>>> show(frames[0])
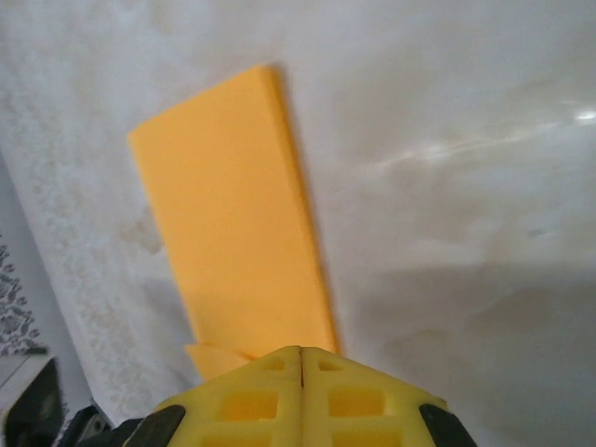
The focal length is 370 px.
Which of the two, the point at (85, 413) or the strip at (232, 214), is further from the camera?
point at (85, 413)

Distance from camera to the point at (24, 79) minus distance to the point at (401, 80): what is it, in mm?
234

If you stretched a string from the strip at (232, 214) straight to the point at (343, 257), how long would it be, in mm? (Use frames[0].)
49

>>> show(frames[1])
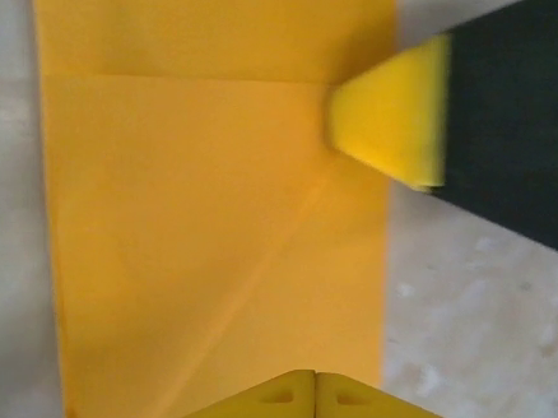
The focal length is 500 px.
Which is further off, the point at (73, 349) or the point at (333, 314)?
point at (333, 314)

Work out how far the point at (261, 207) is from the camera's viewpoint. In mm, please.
130

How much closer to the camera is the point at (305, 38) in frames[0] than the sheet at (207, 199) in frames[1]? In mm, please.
33

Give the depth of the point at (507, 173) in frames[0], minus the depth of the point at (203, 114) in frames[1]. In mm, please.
-53

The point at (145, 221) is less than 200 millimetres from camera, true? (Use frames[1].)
Yes.

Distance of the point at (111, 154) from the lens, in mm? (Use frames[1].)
107

